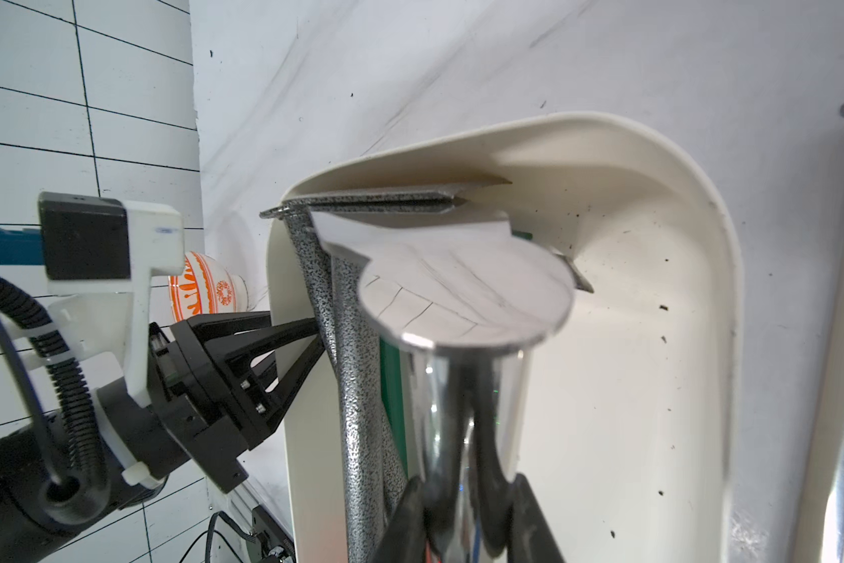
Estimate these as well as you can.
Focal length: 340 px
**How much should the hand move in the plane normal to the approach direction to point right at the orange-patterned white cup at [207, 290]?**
0.301 m to the left, 0.073 m down

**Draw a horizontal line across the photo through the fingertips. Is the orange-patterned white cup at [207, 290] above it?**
yes

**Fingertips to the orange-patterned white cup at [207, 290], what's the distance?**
0.421 m

